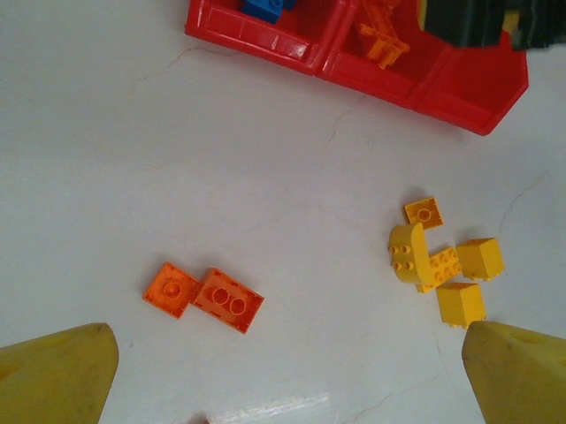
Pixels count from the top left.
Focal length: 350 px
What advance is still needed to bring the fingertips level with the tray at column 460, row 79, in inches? About 15.2 in.
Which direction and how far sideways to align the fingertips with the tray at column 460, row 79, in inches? Right 8.4 in.
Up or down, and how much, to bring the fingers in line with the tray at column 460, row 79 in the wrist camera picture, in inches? Up 1.4 in.
